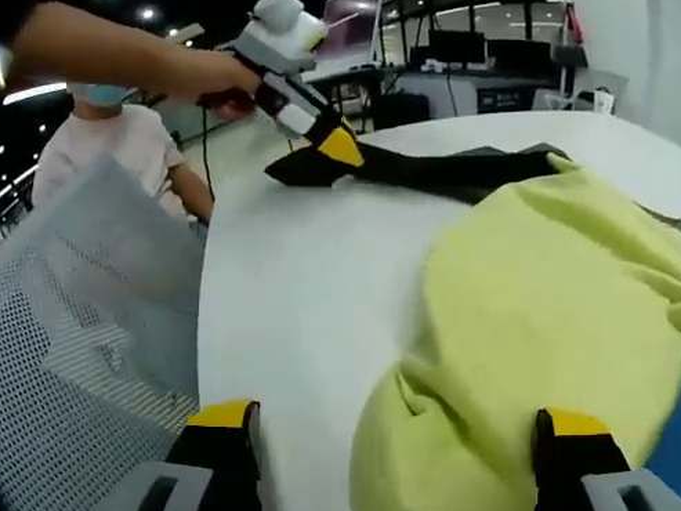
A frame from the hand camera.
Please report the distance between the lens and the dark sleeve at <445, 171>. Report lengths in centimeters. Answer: 27.3cm
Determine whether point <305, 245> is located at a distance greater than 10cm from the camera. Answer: yes
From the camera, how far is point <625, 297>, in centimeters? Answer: 11.4cm
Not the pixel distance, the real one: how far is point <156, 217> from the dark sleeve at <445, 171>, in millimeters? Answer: 297mm
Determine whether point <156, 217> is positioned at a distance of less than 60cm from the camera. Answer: yes
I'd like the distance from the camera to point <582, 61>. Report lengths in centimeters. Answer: 129.1cm
